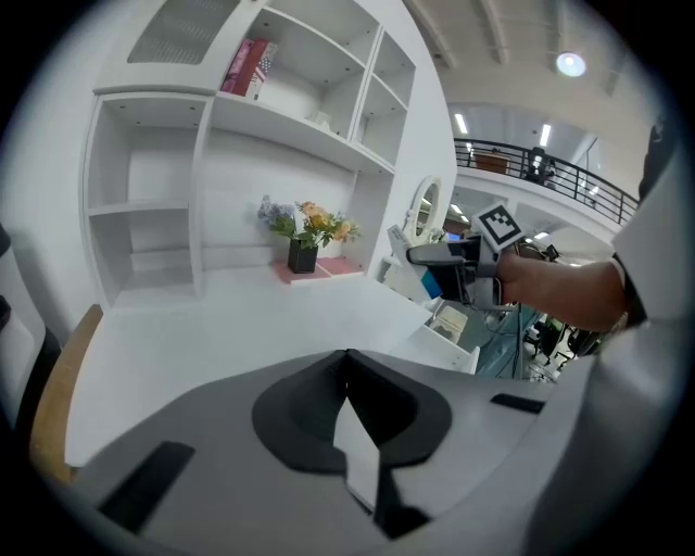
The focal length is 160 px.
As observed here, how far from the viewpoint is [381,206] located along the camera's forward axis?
0.72 metres

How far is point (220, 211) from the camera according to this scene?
0.48m

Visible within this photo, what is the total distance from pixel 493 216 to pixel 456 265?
95 mm

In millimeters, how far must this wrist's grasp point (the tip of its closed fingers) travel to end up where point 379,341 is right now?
333

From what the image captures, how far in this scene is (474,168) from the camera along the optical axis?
2794 millimetres

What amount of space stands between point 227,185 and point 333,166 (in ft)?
1.58

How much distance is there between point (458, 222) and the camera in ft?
14.22

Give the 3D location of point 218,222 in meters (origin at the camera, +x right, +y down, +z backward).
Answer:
(-0.462, -0.192, -0.495)

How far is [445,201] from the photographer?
5.913 ft

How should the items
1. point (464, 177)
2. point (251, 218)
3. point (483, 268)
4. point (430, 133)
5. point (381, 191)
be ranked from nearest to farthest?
point (483, 268), point (251, 218), point (381, 191), point (430, 133), point (464, 177)

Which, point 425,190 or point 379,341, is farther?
point 425,190

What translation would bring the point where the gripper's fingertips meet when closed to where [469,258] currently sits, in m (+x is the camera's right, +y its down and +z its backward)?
(0.175, -0.076, -0.096)

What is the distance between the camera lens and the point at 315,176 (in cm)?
67.2

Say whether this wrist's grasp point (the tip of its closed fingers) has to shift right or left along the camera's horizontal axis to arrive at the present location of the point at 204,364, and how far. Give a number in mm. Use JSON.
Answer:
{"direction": "left", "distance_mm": 264}

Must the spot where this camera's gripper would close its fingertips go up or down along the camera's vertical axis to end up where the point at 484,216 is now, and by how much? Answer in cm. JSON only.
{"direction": "up", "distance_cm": 13.9}

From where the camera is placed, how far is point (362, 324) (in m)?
0.46

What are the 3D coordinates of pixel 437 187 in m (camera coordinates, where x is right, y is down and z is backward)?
(0.922, -0.880, -1.406)

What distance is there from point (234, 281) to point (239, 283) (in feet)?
0.09

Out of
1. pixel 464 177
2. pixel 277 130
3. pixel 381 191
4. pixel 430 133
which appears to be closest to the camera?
pixel 277 130

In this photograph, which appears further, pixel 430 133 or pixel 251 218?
pixel 430 133

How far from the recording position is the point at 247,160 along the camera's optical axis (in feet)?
1.53

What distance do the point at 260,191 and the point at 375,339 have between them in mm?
657

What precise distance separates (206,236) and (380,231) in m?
0.73

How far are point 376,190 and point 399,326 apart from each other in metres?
0.62

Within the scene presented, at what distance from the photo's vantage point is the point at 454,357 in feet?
1.67

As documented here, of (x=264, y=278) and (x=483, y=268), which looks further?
(x=264, y=278)

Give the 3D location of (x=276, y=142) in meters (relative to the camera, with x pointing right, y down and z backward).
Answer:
(-0.265, -0.508, -0.500)
